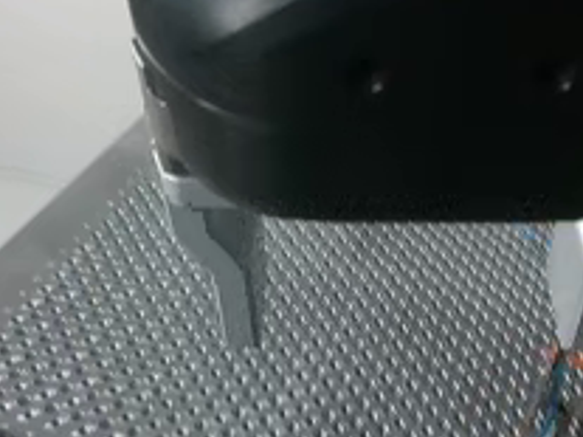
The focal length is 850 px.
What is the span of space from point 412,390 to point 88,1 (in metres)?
1.295

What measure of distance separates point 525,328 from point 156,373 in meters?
0.297

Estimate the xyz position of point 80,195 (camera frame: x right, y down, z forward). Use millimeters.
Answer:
(-194, -20, 807)

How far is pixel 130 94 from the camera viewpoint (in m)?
1.793

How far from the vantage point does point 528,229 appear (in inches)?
31.64

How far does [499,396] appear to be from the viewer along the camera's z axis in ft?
2.036

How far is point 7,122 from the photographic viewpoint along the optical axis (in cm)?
193.9

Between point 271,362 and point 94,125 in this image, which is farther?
point 94,125

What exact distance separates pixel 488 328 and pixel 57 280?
351 mm

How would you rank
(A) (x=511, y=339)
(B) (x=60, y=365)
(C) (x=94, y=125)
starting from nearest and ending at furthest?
1. (B) (x=60, y=365)
2. (A) (x=511, y=339)
3. (C) (x=94, y=125)

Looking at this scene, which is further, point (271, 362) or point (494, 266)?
point (494, 266)

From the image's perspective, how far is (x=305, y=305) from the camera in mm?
695

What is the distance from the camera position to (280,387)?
61.8 cm

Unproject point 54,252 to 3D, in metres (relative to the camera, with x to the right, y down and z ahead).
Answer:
(-0.198, 0.029, 0.733)

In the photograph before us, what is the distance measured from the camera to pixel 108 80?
1789 mm

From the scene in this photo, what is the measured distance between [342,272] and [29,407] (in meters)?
0.277

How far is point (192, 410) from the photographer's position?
1.954ft
